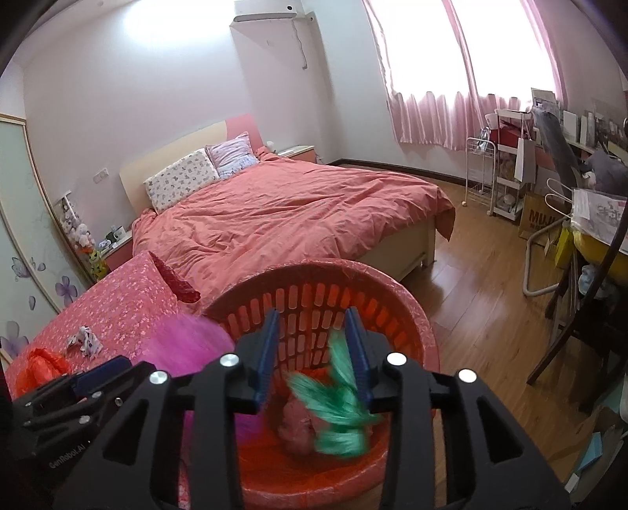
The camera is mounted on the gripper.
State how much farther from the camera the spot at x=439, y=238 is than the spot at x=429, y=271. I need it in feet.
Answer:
0.6
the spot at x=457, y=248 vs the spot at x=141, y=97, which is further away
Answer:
spot at x=141, y=97
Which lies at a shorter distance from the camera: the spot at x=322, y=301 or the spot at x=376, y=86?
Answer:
spot at x=322, y=301
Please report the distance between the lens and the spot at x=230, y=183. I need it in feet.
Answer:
6.1
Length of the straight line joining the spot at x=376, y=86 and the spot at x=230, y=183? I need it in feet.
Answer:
6.0
